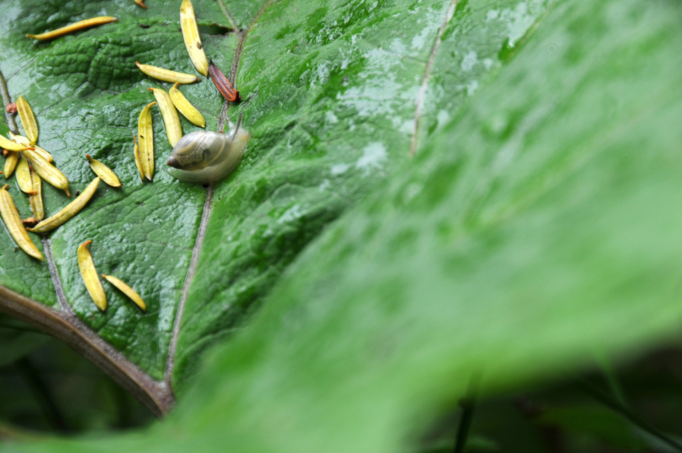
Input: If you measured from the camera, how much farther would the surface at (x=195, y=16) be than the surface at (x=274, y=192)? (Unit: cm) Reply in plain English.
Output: 2.6 cm farther.
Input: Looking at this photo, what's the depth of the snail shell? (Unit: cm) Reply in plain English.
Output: Depth: 9.1 cm.
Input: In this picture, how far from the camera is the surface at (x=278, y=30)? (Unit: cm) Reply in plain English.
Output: Maybe 10.3 cm.
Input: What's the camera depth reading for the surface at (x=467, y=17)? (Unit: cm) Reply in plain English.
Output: About 8.3 cm.
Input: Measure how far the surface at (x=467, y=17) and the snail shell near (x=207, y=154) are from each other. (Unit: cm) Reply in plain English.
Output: They're about 4.3 cm apart.
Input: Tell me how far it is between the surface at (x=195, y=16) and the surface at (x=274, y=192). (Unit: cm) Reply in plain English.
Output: They're about 4.6 cm apart.
